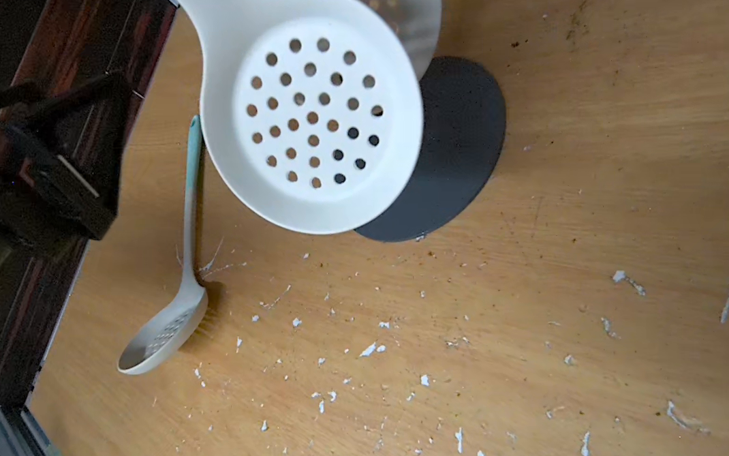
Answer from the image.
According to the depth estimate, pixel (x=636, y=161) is 27.0 cm from the camera.
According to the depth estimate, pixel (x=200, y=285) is 44.3 cm from the camera.
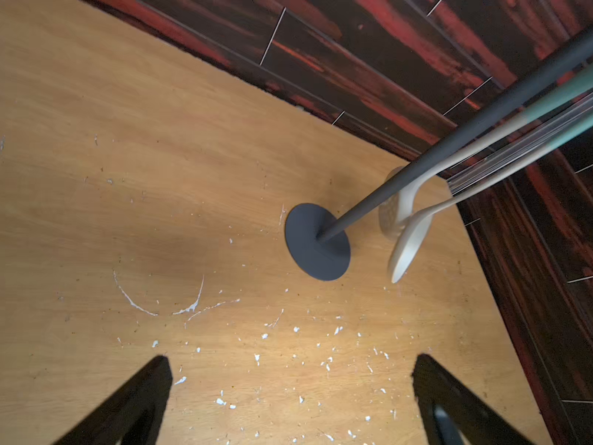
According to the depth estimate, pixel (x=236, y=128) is 45.8 cm from the camera.
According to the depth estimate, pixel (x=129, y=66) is 39.1 cm from the camera.
